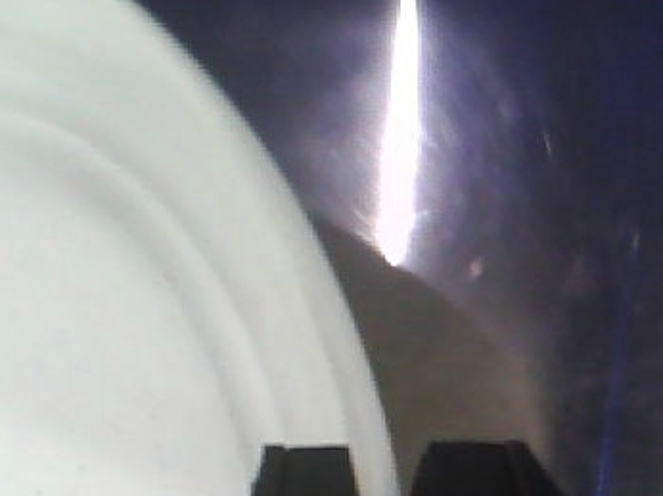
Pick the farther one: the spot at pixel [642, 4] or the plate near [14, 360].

I think the spot at pixel [642, 4].

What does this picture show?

A close-up of part of a round white plate on a dark, shiny surface with a bright streak of reflected light, with dark gripper tips at the bottom edge.

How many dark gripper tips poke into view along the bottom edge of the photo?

Two gripper tips

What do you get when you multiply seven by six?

Seven times six is 42.

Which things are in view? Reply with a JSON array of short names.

["white plate", "dark shiny surface", "bright light reflection", "dark gripper tips"]

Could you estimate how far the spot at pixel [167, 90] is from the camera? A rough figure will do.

Around 5 inches.

